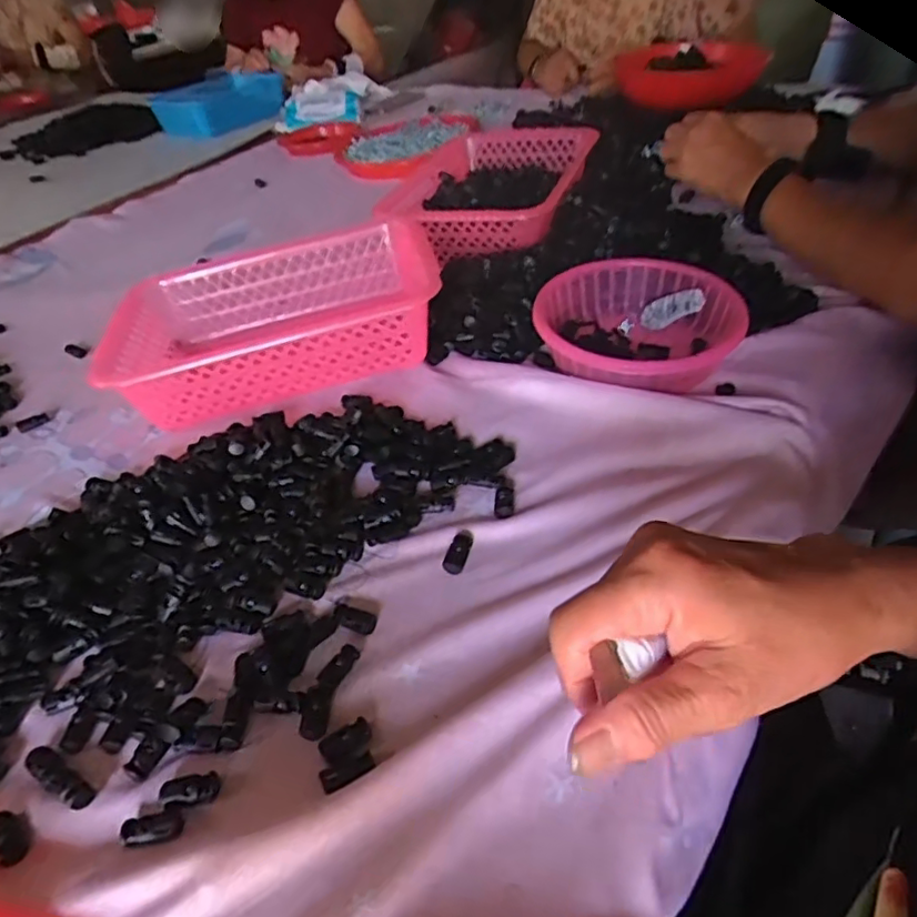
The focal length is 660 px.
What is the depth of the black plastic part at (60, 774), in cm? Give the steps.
Edge pixels: (32, 750), (87, 806)
True size ≈ 4.2 cm
Size in the image = √((87 - 32)² + (806 - 750)²) = 78 px
Distance from the camera = focal length · true size / size in the image = 660 · 4.2 / 78 = 35.5 cm
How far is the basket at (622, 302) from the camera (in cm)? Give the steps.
Edge pixels: (533, 303), (746, 334)
True size ≈ 18.9 cm
Size in the image = √((746 - 533)² + (334 - 303)²) = 215 px
Distance from the camera = focal length · true size / size in the image = 660 · 18.9 / 215 = 58.0 cm
